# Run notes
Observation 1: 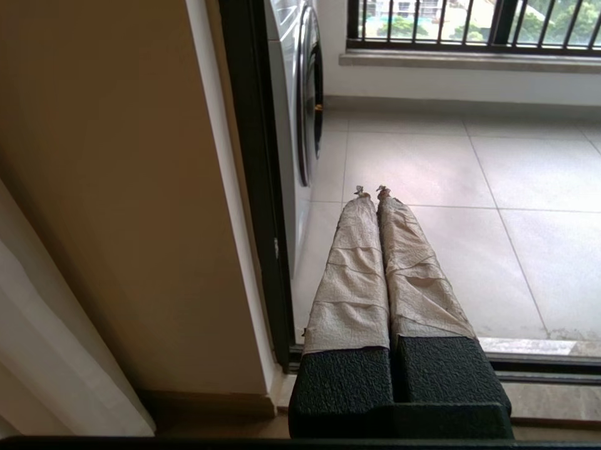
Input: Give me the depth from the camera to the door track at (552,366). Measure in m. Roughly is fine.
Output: roughly 1.0 m
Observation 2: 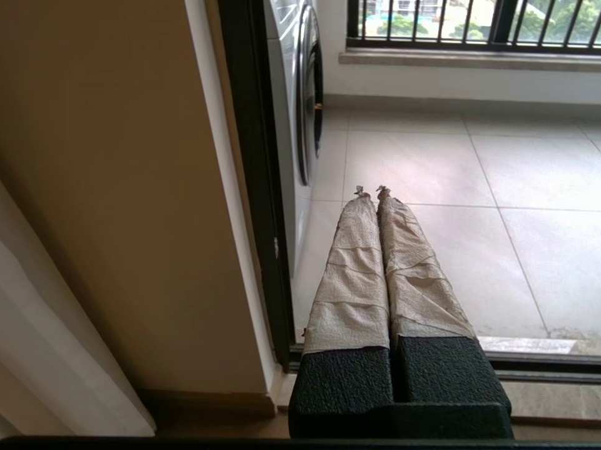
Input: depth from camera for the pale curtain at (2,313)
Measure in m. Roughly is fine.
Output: roughly 0.4 m
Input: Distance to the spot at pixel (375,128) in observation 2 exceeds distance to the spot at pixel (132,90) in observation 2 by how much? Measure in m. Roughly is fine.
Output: roughly 1.6 m
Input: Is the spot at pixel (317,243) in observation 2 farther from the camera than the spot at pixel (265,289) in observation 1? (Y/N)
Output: Y
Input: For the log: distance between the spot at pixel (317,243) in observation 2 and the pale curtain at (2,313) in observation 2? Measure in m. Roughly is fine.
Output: roughly 1.1 m
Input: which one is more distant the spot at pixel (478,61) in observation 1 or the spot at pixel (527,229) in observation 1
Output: the spot at pixel (478,61) in observation 1
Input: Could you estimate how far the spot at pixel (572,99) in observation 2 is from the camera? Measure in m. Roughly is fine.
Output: roughly 2.0 m
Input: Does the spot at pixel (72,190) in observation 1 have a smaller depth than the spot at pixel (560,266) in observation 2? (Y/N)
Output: Y
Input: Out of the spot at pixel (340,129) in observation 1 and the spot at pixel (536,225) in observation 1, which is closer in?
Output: the spot at pixel (536,225) in observation 1
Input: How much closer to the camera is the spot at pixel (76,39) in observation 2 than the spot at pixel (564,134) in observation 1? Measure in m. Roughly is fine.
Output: 1.5 m
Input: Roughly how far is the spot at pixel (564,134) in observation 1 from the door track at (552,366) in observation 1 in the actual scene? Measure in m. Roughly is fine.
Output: roughly 1.4 m
